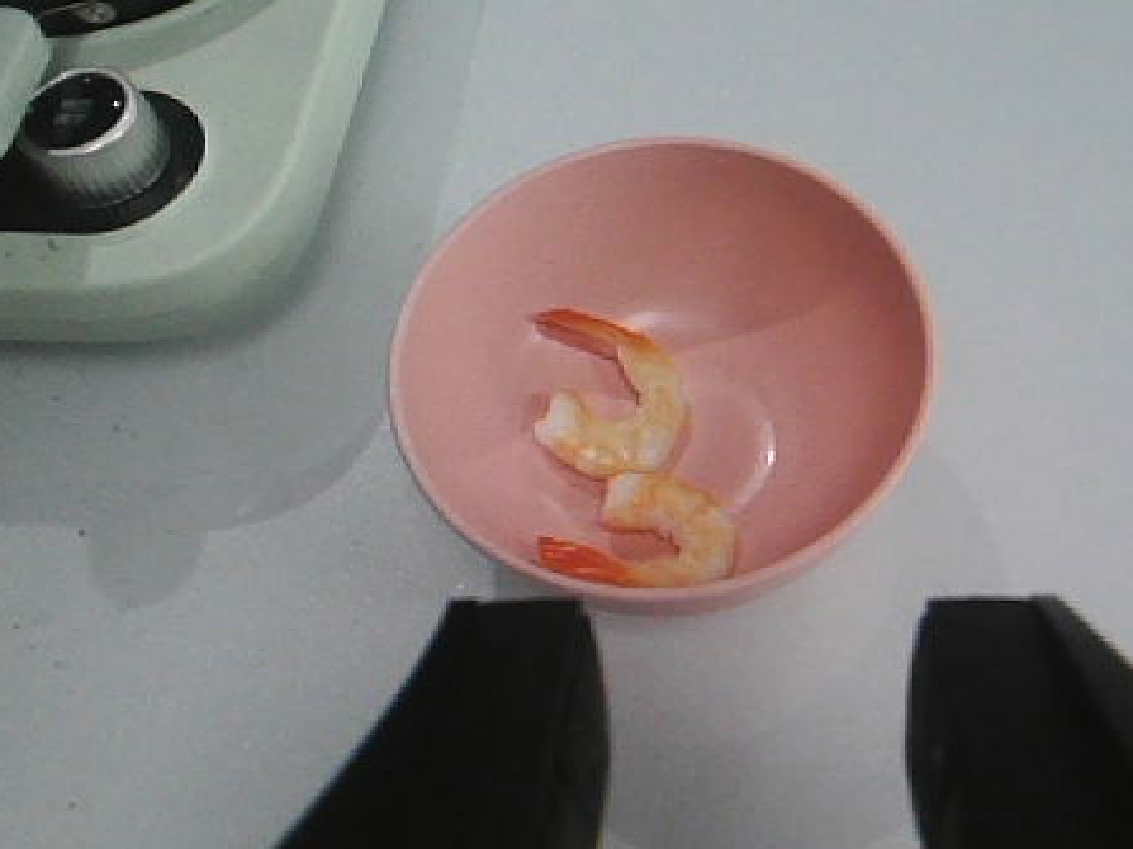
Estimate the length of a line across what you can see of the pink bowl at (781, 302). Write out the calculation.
True size ≈ 13.3 cm
Edge pixels: (421, 272), (903, 465)
Size in the image = √((903 - 421)² + (465 - 272)²) = 519 px
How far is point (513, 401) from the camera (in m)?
0.347
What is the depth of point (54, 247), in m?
0.328
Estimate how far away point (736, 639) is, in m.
0.331
